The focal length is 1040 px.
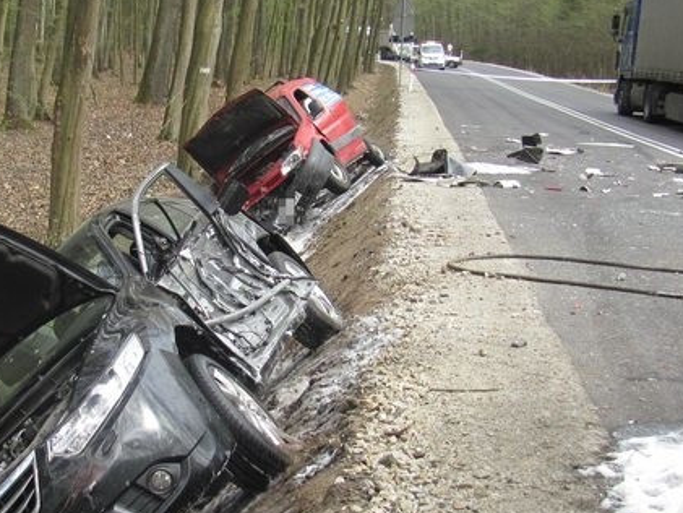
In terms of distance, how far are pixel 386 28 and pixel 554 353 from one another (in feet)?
247

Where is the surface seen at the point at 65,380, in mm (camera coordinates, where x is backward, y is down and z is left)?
(-4887, 595, 1322)

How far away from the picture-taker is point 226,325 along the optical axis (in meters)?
6.48

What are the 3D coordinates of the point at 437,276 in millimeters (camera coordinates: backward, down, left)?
(-8694, 171, -786)

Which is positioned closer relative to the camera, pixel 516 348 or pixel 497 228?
pixel 516 348

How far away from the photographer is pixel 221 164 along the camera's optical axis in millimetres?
11798

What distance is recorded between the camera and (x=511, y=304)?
7.85 m

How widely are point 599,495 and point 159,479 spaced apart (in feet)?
6.35

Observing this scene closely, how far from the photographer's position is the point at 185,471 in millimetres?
4530

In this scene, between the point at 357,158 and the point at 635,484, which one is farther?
the point at 357,158

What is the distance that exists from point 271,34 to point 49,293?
39265mm

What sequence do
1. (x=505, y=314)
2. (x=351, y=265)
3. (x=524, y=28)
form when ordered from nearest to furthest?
1. (x=505, y=314)
2. (x=351, y=265)
3. (x=524, y=28)

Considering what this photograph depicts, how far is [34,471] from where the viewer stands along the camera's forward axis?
14.1ft

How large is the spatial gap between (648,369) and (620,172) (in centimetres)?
939

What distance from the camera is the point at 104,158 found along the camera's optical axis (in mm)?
18745

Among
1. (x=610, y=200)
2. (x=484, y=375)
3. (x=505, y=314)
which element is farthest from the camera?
(x=610, y=200)

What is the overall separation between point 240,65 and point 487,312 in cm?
895

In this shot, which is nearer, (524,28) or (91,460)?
(91,460)

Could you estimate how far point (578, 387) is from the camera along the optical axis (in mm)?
6061

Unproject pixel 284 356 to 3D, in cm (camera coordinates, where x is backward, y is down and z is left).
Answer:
(-827, 80, 46)

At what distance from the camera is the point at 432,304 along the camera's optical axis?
788cm

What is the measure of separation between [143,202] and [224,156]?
459cm

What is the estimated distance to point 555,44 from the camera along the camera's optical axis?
236 ft
